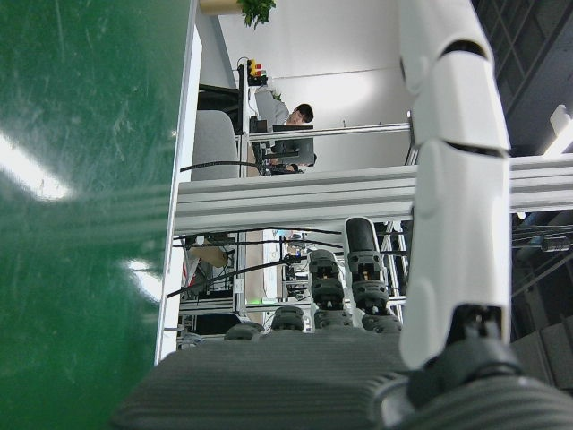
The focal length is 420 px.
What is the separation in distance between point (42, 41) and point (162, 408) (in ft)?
0.578

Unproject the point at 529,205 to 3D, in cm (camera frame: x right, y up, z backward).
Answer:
(28.7, 1.5, -49.1)

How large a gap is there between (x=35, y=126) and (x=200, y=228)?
341 millimetres

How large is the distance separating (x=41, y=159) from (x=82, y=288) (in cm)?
6.5

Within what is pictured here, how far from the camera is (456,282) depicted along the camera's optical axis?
6.9 cm

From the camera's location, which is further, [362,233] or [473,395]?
[362,233]

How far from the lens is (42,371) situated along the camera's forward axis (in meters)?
0.170

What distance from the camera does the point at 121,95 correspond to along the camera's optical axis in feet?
0.864

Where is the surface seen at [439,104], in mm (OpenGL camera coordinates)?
(29, 22, -79)

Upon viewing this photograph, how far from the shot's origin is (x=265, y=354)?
9.1 cm

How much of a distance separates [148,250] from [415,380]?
0.252 meters

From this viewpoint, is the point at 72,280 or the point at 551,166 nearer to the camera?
the point at 72,280

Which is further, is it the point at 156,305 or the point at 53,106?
the point at 156,305

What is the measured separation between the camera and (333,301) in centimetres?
22.8

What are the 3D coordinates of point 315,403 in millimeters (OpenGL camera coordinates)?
(5, -33, -75)

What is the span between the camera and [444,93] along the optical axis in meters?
0.079

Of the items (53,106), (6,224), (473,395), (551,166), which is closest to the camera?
(473,395)

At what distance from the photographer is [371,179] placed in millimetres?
512

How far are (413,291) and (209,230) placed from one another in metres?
0.455

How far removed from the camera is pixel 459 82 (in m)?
0.079

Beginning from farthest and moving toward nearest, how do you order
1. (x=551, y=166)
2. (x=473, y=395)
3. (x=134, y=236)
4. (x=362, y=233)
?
(x=551, y=166), (x=134, y=236), (x=362, y=233), (x=473, y=395)

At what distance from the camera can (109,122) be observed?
245mm

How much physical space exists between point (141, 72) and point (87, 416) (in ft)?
0.737
